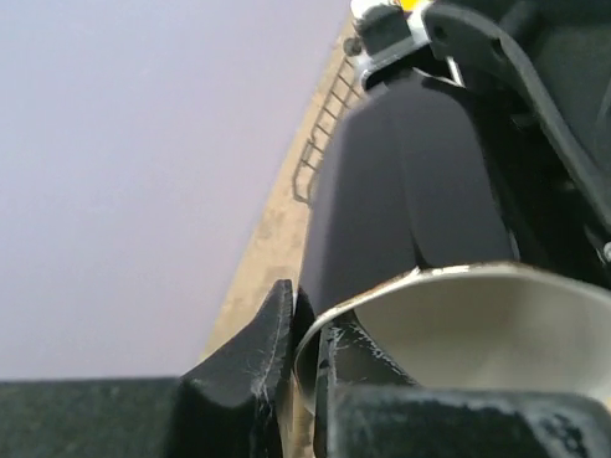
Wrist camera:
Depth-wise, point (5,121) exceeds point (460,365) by 45.1 cm.
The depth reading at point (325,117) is 85.5 cm.
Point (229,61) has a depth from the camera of 78.9 cm.
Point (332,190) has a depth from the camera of 14.4 cm.
